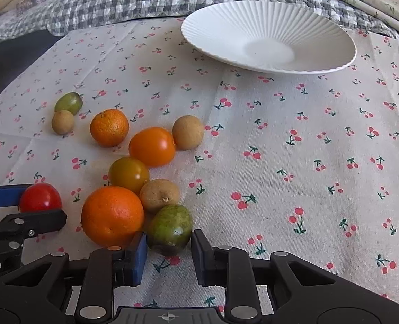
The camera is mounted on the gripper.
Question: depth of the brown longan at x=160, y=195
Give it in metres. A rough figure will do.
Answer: 0.17

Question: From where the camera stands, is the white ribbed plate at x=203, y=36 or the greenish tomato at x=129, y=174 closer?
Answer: greenish tomato

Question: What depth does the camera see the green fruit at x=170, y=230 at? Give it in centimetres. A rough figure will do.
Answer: 13

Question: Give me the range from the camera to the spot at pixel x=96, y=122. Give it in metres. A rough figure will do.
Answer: 0.22

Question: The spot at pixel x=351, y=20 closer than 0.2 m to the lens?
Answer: nope

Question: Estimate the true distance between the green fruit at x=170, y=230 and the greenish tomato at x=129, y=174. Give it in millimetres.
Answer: 66

